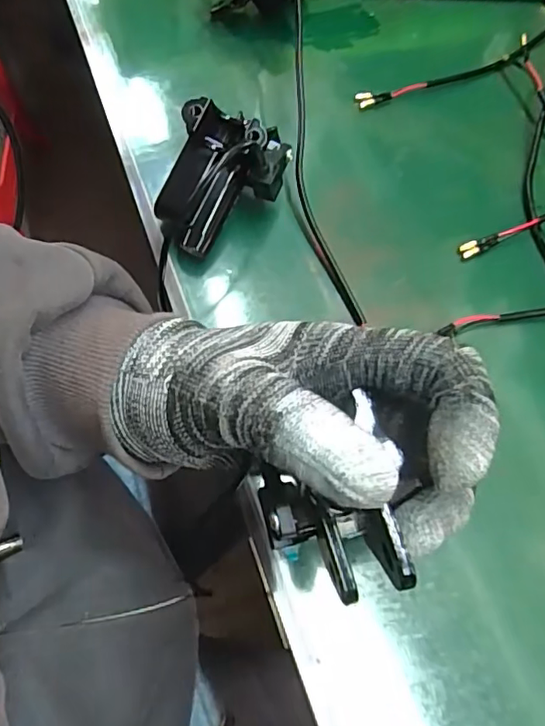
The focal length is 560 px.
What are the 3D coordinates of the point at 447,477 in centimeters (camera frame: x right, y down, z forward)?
(5.0, 3.2, 18.2)

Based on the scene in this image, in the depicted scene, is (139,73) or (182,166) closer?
(182,166)

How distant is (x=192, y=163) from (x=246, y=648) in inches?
15.15

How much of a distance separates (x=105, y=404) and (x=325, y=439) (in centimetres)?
9.6

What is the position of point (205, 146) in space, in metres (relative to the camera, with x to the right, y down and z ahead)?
(-0.038, -0.116, 0.278)

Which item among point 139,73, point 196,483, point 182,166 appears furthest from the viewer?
point 196,483

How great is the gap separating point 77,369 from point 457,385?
0.141 m

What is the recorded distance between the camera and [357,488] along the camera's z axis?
0.509ft

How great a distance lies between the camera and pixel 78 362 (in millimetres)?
220

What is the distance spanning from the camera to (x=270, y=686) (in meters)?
0.432

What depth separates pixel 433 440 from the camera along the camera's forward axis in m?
0.187

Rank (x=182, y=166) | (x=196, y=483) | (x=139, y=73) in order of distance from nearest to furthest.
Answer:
(x=182, y=166) → (x=139, y=73) → (x=196, y=483)

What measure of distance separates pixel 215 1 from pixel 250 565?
0.843m

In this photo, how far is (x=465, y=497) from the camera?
20.0 cm

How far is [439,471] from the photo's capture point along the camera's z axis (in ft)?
0.598

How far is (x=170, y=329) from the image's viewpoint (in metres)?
0.218

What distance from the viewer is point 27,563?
0.849 ft

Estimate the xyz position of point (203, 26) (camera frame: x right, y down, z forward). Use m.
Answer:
(-0.054, -0.253, 0.385)

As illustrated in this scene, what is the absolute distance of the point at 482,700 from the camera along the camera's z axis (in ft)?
0.788

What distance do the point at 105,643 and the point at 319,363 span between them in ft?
0.577

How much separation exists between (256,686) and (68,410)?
0.993 ft
